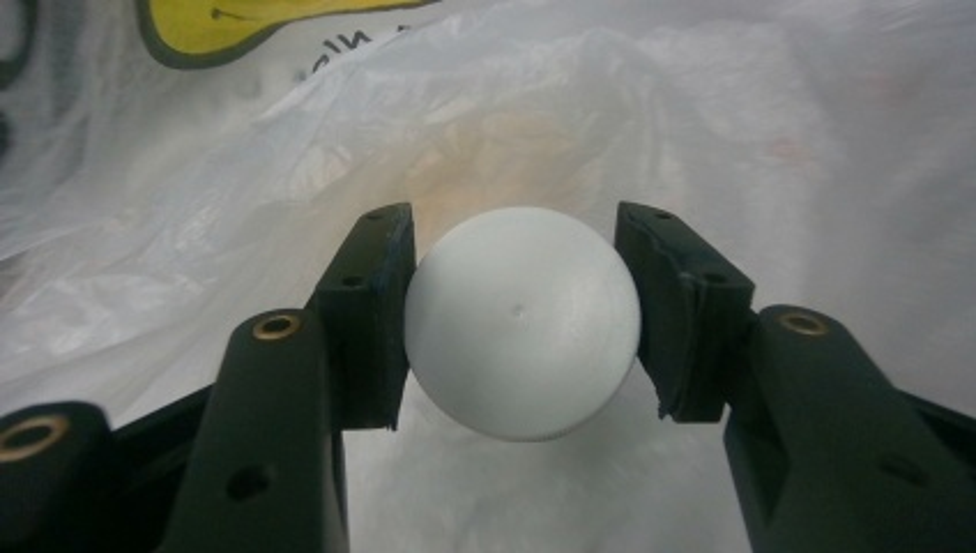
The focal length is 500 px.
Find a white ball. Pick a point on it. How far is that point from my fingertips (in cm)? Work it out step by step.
Where the fingertips would meet: at (510, 255), depth ≈ 10.8 cm
White ball: at (523, 309), depth ≈ 9.3 cm
Ahead = object depth − fingertip depth = 9.3 − 10.8 = -1.5 cm
Right of the fingertips ≈ 0.2 cm
Down from the fingertips ≈ 1.1 cm
Total distance = √(ahead² + right² + down²) = √((-1.5)² + 0.2² + 1.1²) = 1.9 cm
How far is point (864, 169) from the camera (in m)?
0.16
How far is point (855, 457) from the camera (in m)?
0.05
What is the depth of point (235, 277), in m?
0.23
